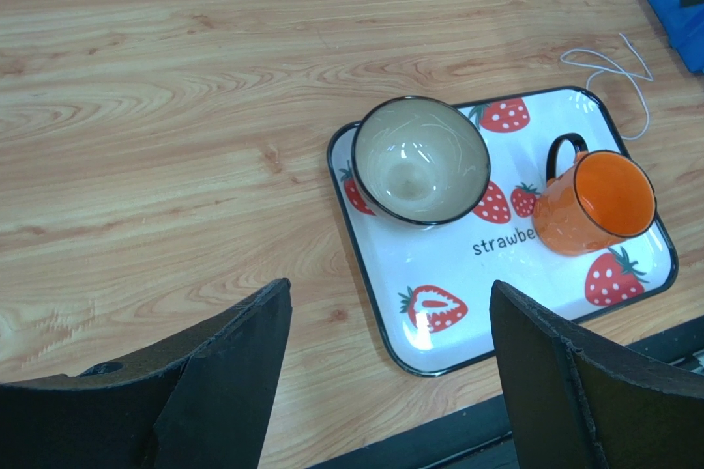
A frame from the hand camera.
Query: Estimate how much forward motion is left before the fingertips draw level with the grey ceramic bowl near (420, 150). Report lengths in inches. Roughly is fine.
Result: ~11 in.
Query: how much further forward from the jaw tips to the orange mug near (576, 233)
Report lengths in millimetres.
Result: ~186 mm.
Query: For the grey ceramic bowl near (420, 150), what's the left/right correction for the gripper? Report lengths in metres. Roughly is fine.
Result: 0.03 m to the right.
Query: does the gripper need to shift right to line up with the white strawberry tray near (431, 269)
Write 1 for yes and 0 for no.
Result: 1
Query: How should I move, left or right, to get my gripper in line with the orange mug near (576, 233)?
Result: Right.
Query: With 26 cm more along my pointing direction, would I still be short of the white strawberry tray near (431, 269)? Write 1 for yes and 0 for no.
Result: 0
